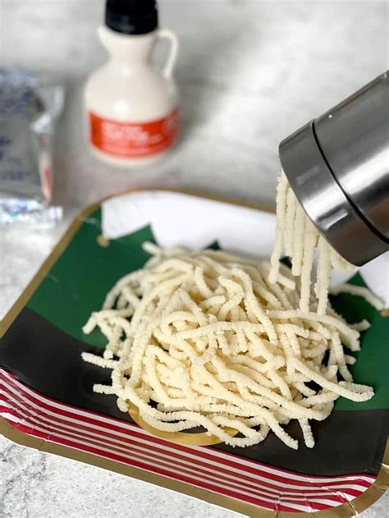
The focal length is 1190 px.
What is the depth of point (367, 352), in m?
0.756
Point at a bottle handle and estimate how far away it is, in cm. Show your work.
Position in the image: (172, 51)
Edges: (167, 29), (171, 76)
Span in the image = √((171 − 167)² + (76 − 29)²) = 47 px
True span ≈ 3.6 cm
Depth = focal length × true span ÷ span in the image = 1190 × 3.6 ÷ 47 = 91.1 cm
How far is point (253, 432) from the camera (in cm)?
70.2
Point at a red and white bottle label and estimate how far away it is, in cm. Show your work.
Position in the image: (133, 135)
Edges: (90, 137), (176, 135)
Span in the image = √((176 − 90)² + (137 − 135)²) = 86 px
True span ≈ 6.4 cm
Depth = focal length × true span ÷ span in the image = 1190 × 6.4 ÷ 86 = 88.6 cm
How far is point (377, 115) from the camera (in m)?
0.643
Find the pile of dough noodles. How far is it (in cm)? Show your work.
Position in the image: (228, 342)
Edges: (85, 332), (356, 350)
Span in the image = √((356 − 85)² + (350 − 332)²) = 272 px
True span ≈ 16.6 cm
Depth = focal length × true span ÷ span in the image = 1190 × 16.6 ÷ 272 = 72.6 cm
